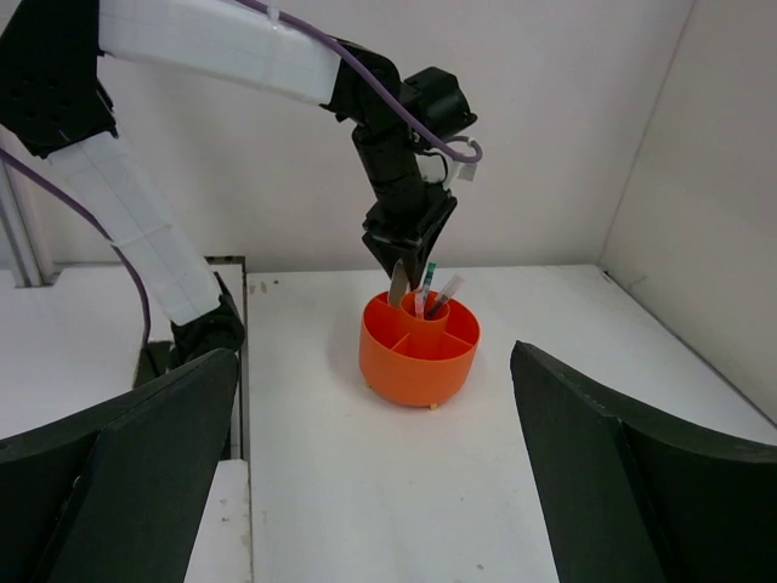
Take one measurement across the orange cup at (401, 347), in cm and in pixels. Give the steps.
Physical size ≈ 13.4 cm
Opposite edges: (361, 341), (472, 360)
Apparent size = √((472 − 361)² + (360 − 341)²) = 113 px
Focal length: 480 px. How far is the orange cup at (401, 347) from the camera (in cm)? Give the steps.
Depth = focal length × physical size / apparent size = 480 × 13.4 / 113 = 56.9 cm
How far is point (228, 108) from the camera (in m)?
0.70
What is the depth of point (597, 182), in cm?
92.5
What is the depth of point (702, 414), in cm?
65.8
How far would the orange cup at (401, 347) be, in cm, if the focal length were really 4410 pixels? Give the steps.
Depth = focal length × physical size / apparent size = 4410 × 13.4 / 113 = 523.0 cm
